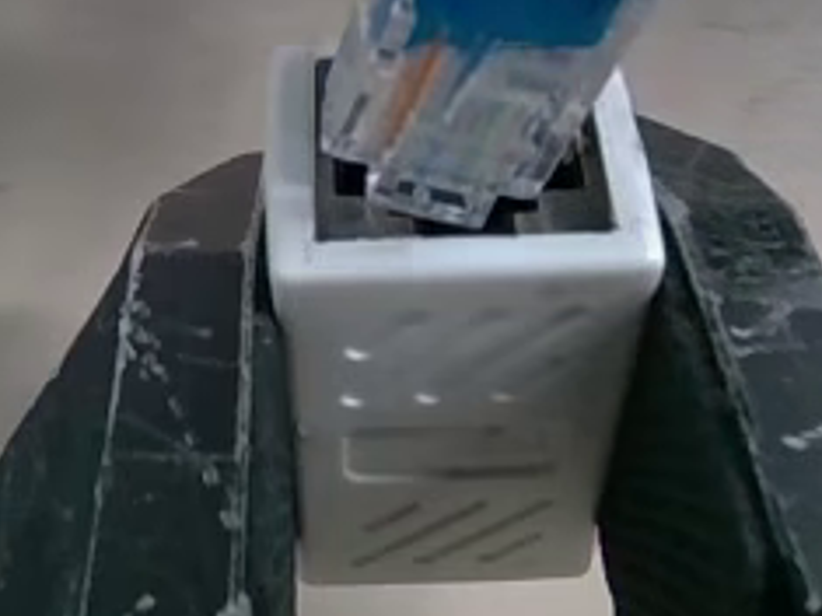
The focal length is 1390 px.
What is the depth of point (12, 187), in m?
0.126
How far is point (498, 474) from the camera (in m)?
0.085
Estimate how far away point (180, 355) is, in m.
0.071
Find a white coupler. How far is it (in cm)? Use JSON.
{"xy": [459, 400], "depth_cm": 8.0}
